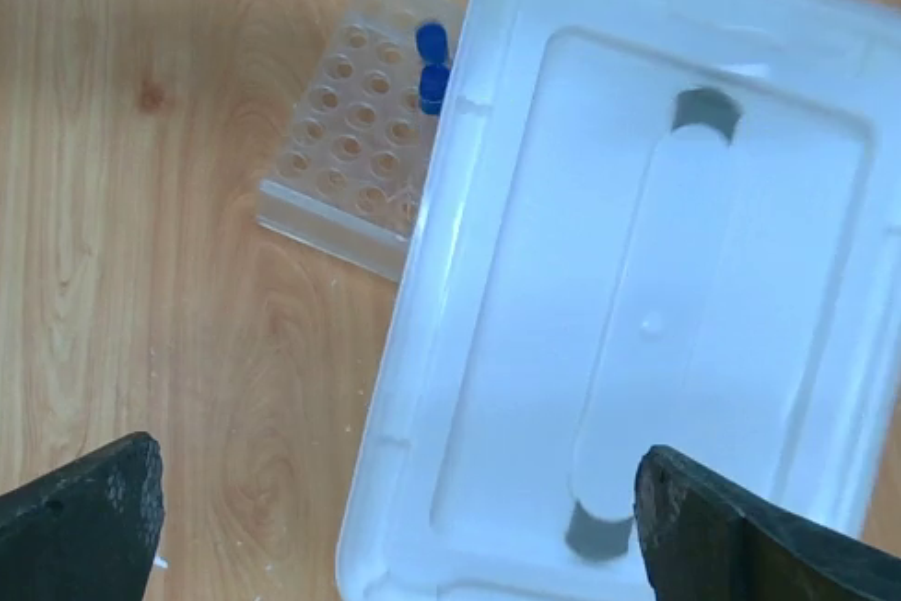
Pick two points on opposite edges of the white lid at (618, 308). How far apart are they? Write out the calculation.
Actual size ≈ 21.2 cm
Edge pixels: (409, 257), (899, 377)
Apparent size = sqrt((899 - 409)^2 + (377 - 257)^2) = 504 px
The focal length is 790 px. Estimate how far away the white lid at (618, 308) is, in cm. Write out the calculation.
Distance = focal length * actual size / apparent size = 790 * 21.2 / 504 = 33.2 cm
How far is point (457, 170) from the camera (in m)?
0.303
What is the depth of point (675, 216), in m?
0.320
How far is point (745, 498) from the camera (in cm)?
11.0
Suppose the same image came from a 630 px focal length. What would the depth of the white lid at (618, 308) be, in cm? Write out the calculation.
Distance = focal length * actual size / apparent size = 630 * 21.2 / 504 = 26.5 cm
